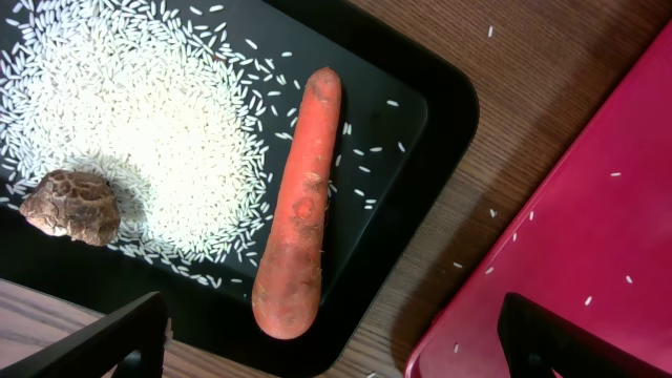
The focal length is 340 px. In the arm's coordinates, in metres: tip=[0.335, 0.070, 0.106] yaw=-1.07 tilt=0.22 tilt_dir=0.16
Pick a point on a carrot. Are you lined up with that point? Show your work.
Carrot: at (305, 200)
Spot straight below the gripper: (322, 210)
Offset right in the picture: about -0.010 m
Offset up in the picture: about 0.008 m
Picture right, in the arm's axes = (cos(yaw), sin(yaw)) = (cos(-1.07), sin(-1.07)) = (0.480, -0.877)
Picture up, in the arm's axes = (-sin(yaw), cos(yaw)) = (0.877, 0.480)
Move = offset right * picture right + offset up * picture up = -0.010 * (0.480, -0.877) + 0.008 * (0.877, 0.480) = (0.002, 0.013) m
Goal = tip + move = (0.335, 0.070) + (0.002, 0.013) = (0.337, 0.083) m
Distance to move = sqrt(0.002^2 + 0.013^2) = 0.013 m
Lined up (within 0.02 m)? 0.013 < 0.02, so yes
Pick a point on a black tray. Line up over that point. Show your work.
Black tray: at (421, 95)
Spot straight below the gripper: (322, 210)
Offset right in the picture: about 0.056 m
Offset up in the picture: about 0.061 m
Picture right, in the arm's axes = (cos(yaw), sin(yaw)) = (cos(-1.07), sin(-1.07)) = (0.480, -0.877)
Picture up, in the arm's axes = (-sin(yaw), cos(yaw)) = (0.877, 0.480)
Move = offset right * picture right + offset up * picture up = 0.056 * (0.480, -0.877) + 0.061 * (0.877, 0.480) = (0.080, -0.020) m
Goal = tip + move = (0.335, 0.070) + (0.080, -0.020) = (0.415, 0.050) m
Distance to move = sqrt(0.080^2 + (-0.020)^2) = 0.082 m
Lined up before the move (within 0.02 m)? 0.082 >= 0.02, so no
